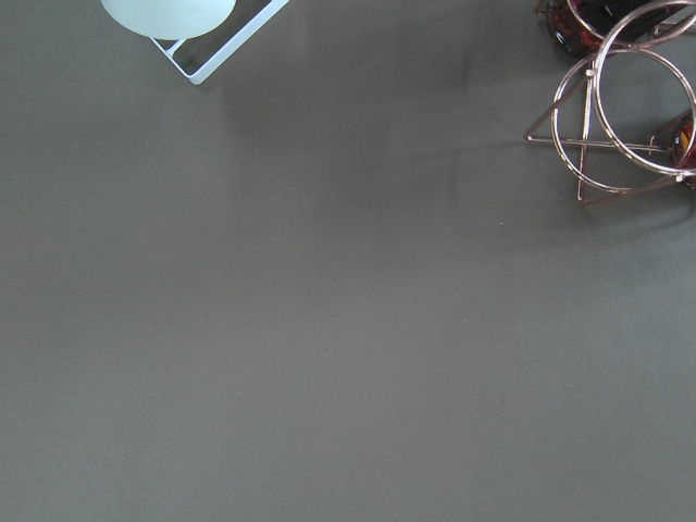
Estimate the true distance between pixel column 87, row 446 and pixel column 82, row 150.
around 21.9 cm
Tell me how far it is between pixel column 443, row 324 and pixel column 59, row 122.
around 32.1 cm
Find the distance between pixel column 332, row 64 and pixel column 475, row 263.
around 17.9 cm
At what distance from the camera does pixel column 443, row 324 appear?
around 36.4 cm
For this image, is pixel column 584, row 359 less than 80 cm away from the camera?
yes
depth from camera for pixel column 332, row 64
around 37.0 cm
